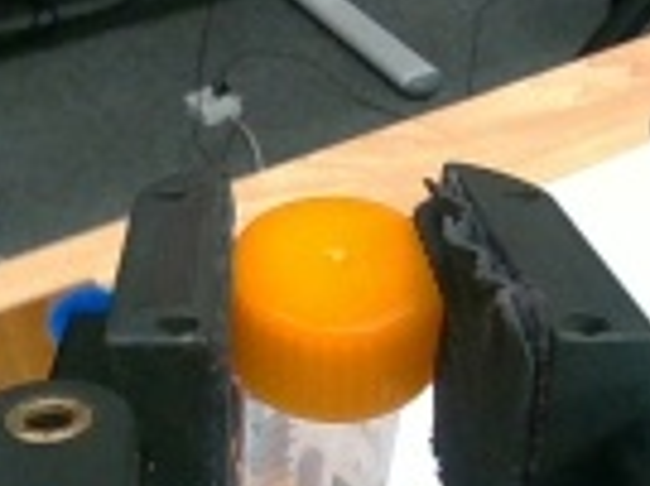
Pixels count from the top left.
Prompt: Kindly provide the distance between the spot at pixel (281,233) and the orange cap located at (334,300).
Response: Going straight from the spot at pixel (281,233) to the orange cap located at (334,300) covers 1.3 cm.

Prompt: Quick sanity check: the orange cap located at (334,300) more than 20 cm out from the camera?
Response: Nope.

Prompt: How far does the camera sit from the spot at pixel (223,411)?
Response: The spot at pixel (223,411) appears at a camera distance of 7.7 cm.

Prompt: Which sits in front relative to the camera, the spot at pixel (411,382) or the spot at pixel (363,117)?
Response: Looking at the spot at pixel (411,382) and the spot at pixel (363,117), what sits nearer the lens is the spot at pixel (411,382).

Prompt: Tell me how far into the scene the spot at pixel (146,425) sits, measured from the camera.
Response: From the viewpoint of this photo, the spot at pixel (146,425) is 7.6 cm away.

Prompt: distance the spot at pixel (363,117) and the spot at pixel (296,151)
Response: As the crow flies, the spot at pixel (363,117) to the spot at pixel (296,151) is 13.7 cm.

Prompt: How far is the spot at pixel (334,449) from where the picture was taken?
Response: From the lens, the spot at pixel (334,449) is about 10.0 cm away.

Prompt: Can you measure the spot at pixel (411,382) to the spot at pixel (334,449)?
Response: The 3D distance between the spot at pixel (411,382) and the spot at pixel (334,449) comes to 1.0 cm.

